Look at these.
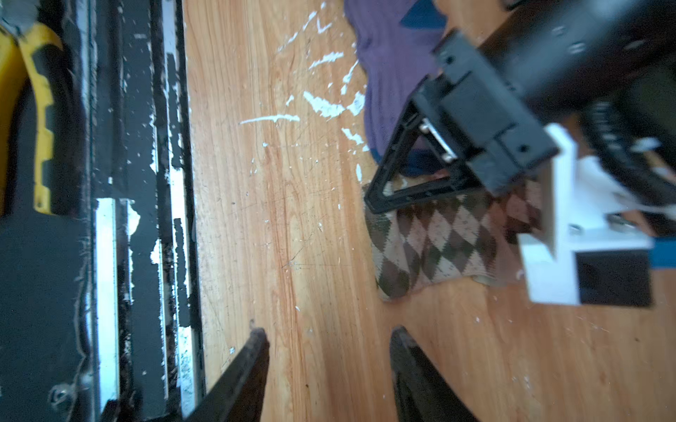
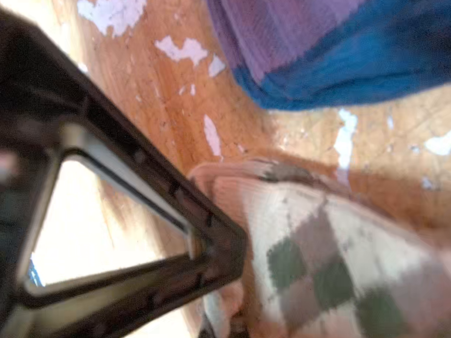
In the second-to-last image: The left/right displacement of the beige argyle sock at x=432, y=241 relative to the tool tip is 4 in right.
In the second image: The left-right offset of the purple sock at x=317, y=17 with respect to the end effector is 1 in right.
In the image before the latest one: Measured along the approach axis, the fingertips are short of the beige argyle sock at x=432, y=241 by 5 in.
